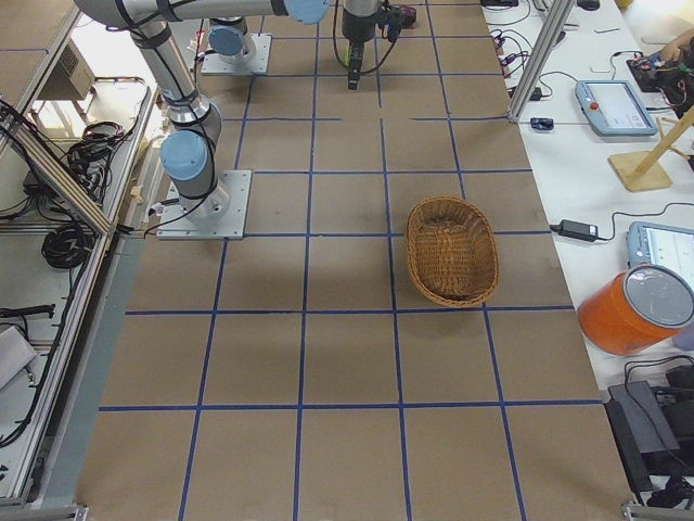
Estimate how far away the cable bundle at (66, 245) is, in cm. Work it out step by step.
Real size ≈ 23.0 cm
Edge pixels: (41, 245), (90, 245)
Size in the image = 90 - 41 = 49 px
Focal length ≈ 400 px
Depth = focal length * real size / size in the image = 400 * 23.0 / 49 = 187.8 cm
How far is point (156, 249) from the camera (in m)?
1.158
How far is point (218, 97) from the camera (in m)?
1.473
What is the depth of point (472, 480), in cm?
86.9
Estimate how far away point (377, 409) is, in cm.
94.5
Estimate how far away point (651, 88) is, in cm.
158.9
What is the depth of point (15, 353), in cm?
162.5
